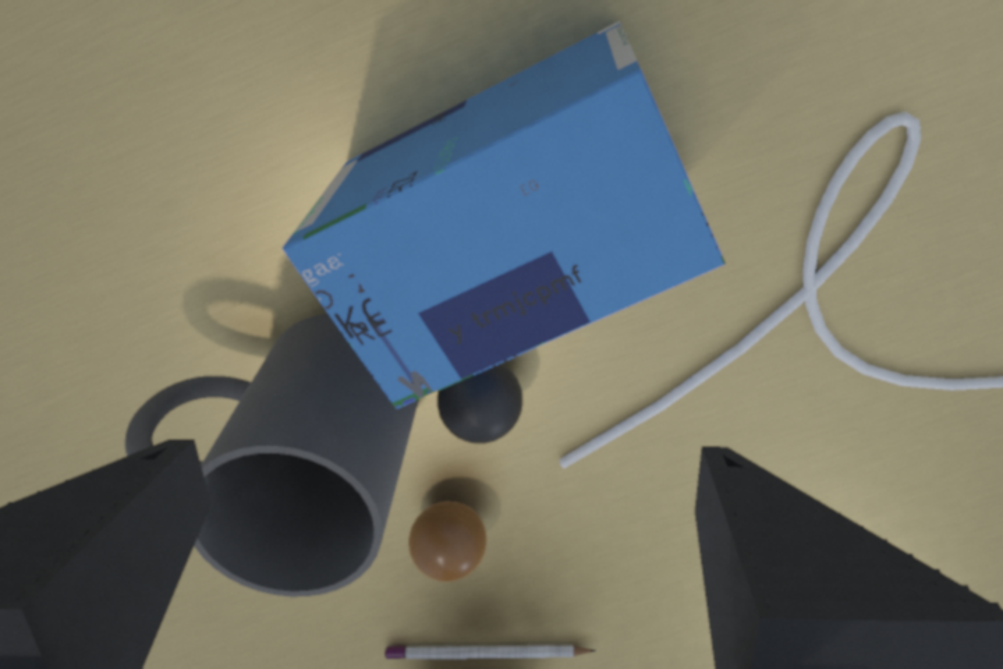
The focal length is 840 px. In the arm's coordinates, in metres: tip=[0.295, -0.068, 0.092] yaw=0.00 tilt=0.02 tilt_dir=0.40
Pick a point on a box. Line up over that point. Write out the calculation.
Box: at (504, 222)
Spot straight below the gripper: (491, 245)
Offset right in the image ~ 0.004 m
Offset up in the image ~ 0.008 m
Image right, in the arm's axes = (cos(yaw), sin(yaw)) = (cos(0.00), sin(0.00)) = (1.000, 0.000)
Image up, in the arm's axes = (-sin(yaw), cos(yaw)) = (0.000, 1.000)
Move = offset right * image right + offset up * image up = 0.004 * (1.000, 0.000) + 0.008 * (0.000, 1.000) = (0.004, 0.008) m
New position = tip + move = (0.295, -0.068) + (0.004, 0.008) = (0.299, -0.060) m
Length of the move = sqrt(0.004**2 + 0.008**2) = 0.009 m
Lined up already (within 0.02 m)? 0.009 < 0.02, so yes
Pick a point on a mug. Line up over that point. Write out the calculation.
Mug: at (291, 498)
Spot straight below the gripper: (491, 245)
Offset right in the image ~ -0.096 m
Offset up in the image ~ -0.140 m
Image right, in the arm's axes = (cos(yaw), sin(yaw)) = (cos(0.00), sin(0.00)) = (1.000, 0.000)
Image up, in the arm's axes = (-sin(yaw), cos(yaw)) = (0.000, 1.000)
Move = offset right * image right + offset up * image up = -0.096 * (1.000, 0.000) + (-0.140) * (0.000, 1.000) = (-0.096, -0.140) m
New position = tip + move = (0.295, -0.068) + (-0.096, -0.140) = (0.199, -0.208) m
Length of the move = sqrt((-0.096)**2 + (-0.140)**2) = 0.170 m
Lined up already (within 0.02 m)? 0.170 >= 0.02, so no
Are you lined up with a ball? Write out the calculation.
Ball: at (482, 406)
Spot straight below the gripper: (491, 245)
Offset right in the image ~ -0.011 m
Offset up in the image ~ -0.099 m
Image right, in the arm's axes = (cos(yaw), sin(yaw)) = (cos(0.00), sin(0.00)) = (1.000, 0.000)
Image up, in the arm's axes = (-sin(yaw), cos(yaw)) = (0.000, 1.000)
Move = offset right * image right + offset up * image up = -0.011 * (1.000, 0.000) + (-0.099) * (0.000, 1.000) = (-0.011, -0.099) m
New position = tip + move = (0.295, -0.068) + (-0.011, -0.099) = (0.284, -0.167) m
Length of the move = sqrt((-0.011)**2 + (-0.099)**2) = 0.100 m
Lined up (within 0.02 m)? 0.100 >= 0.02, so no
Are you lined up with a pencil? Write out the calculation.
Pencil: at (484, 651)
Spot straight below the gripper: (491, 245)
Offset right in the image ~ -0.019 m
Offset up in the image ~ -0.291 m
Image right, in the arm's axes = (cos(yaw), sin(yaw)) = (cos(0.00), sin(0.00)) = (1.000, 0.000)
Image up, in the arm's axes = (-sin(yaw), cos(yaw)) = (0.000, 1.000)
Move = offset right * image right + offset up * image up = -0.019 * (1.000, 0.000) + (-0.291) * (0.000, 1.000) = (-0.019, -0.291) m
New position = tip + move = (0.295, -0.068) + (-0.019, -0.291) = (0.276, -0.359) m
Length of the move = sqrt((-0.019)**2 + (-0.291)**2) = 0.292 m
Lined up (within 0.02 m)? 0.292 >= 0.02, so no
